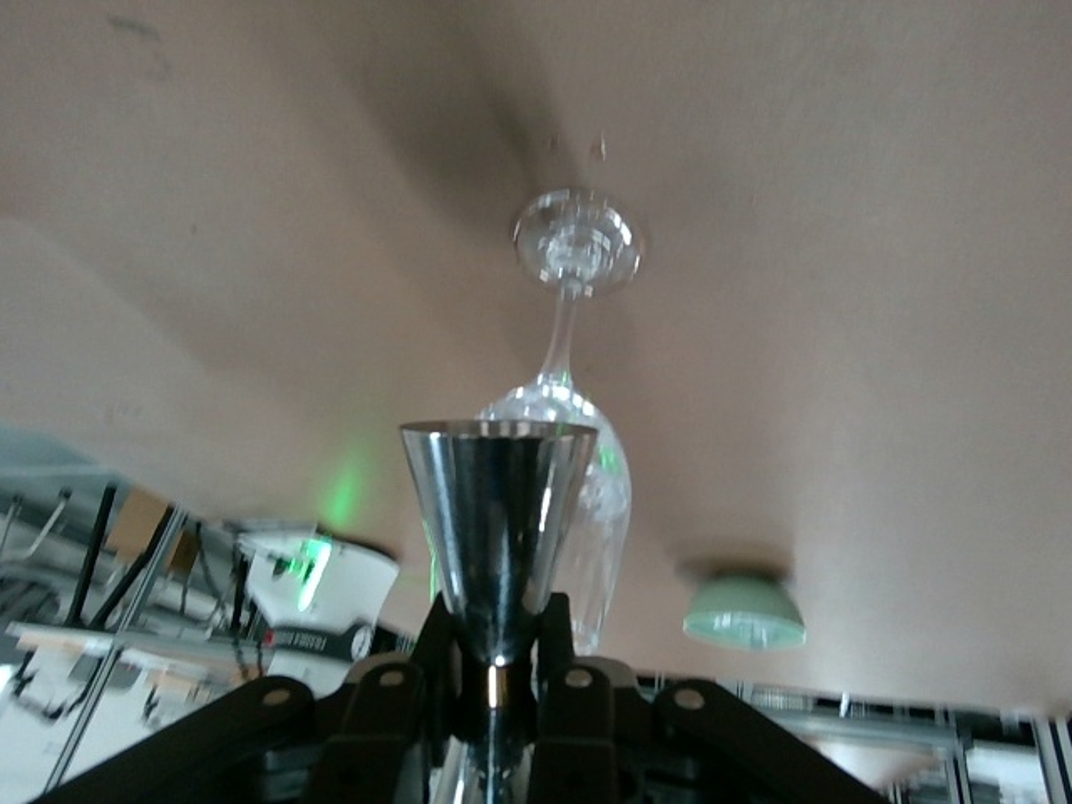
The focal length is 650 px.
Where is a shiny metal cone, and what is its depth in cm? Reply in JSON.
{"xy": [496, 481], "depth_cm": 11.4}
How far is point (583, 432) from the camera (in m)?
0.12
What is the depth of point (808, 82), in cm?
24.4
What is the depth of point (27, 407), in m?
0.62
